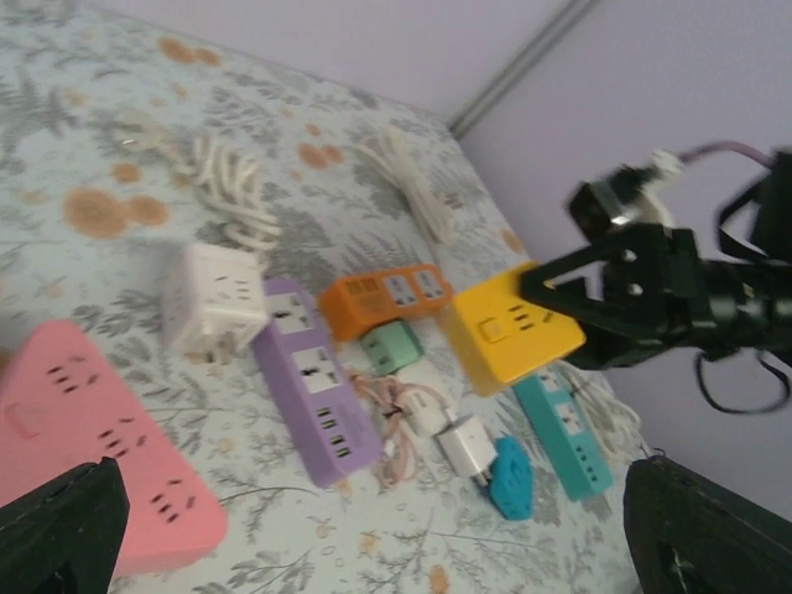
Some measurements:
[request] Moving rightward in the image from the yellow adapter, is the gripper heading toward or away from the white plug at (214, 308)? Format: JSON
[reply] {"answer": "away from"}
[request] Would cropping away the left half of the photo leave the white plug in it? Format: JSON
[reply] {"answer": "no"}
